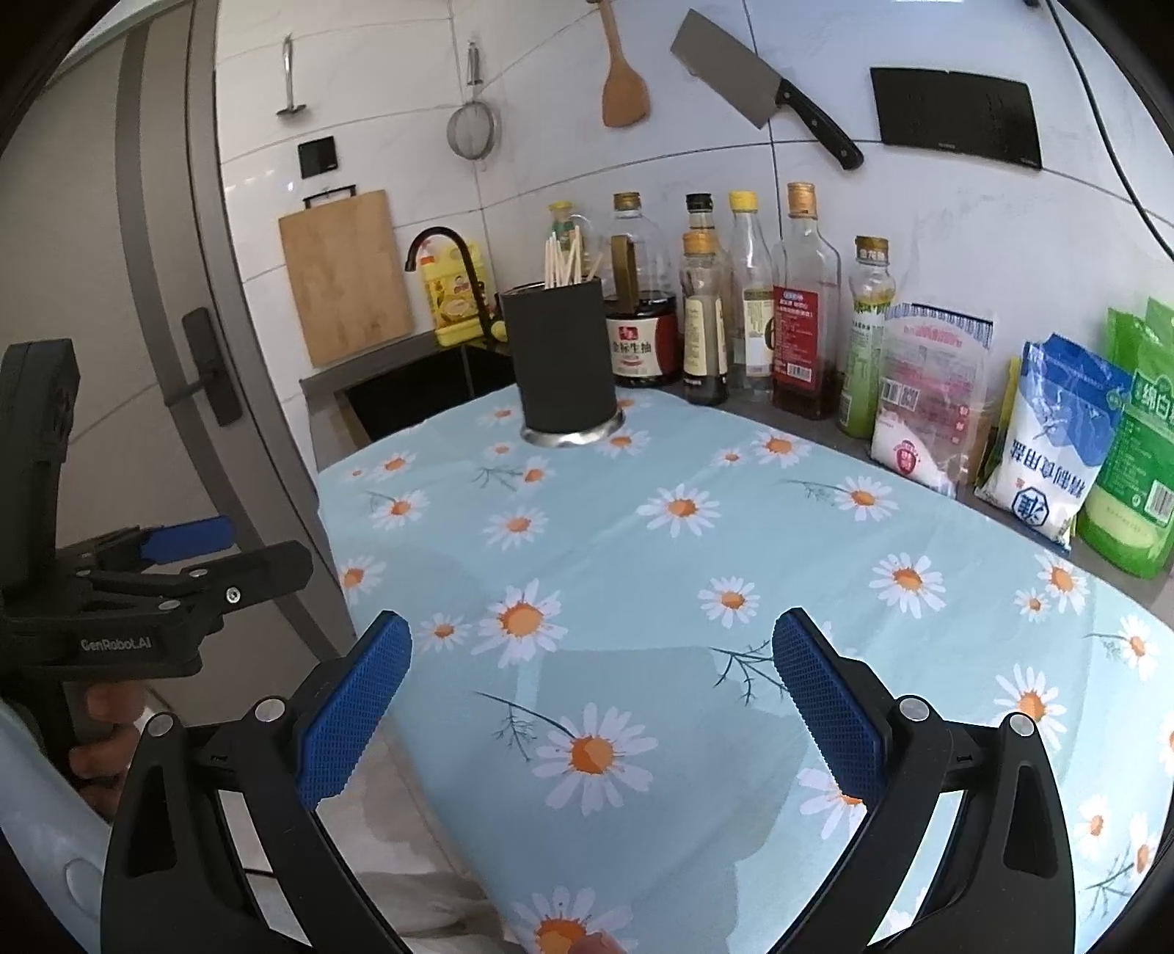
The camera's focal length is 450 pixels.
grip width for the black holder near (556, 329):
10 cm.
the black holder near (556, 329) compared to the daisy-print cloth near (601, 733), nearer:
The daisy-print cloth.
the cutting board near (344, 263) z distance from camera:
80 cm.
